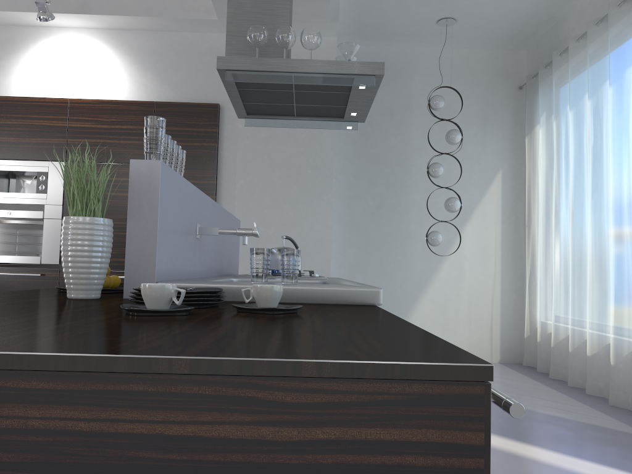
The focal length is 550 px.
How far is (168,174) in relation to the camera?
186 cm

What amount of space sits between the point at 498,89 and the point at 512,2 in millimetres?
1206

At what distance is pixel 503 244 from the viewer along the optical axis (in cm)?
607

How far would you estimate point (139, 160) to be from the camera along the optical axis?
69.4 inches

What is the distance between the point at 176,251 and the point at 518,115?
5.20m

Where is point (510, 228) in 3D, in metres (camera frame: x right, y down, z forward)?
(2.16, -0.10, 6.08)

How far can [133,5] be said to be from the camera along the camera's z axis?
16.3 feet

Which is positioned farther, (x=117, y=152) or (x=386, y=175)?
(x=386, y=175)

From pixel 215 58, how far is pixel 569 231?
12.0ft

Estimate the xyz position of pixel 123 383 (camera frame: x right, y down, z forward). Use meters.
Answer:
(-0.23, 0.18, 0.66)

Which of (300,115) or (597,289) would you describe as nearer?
(300,115)

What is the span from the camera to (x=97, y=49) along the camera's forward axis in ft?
17.1

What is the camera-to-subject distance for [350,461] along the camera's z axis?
25.8 inches

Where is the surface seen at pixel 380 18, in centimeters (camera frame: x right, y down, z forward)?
(65, -220, 550)

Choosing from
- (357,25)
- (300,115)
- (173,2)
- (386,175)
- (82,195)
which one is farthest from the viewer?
(386,175)

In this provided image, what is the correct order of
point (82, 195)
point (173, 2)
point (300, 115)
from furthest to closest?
point (173, 2), point (300, 115), point (82, 195)

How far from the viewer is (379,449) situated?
658 millimetres

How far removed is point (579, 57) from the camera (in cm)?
484

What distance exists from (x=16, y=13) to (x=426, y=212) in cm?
446

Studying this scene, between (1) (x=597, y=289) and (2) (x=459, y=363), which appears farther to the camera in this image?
(1) (x=597, y=289)

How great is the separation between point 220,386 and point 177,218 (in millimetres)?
1431

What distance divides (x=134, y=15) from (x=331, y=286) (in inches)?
166

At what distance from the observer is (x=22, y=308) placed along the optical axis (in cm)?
126
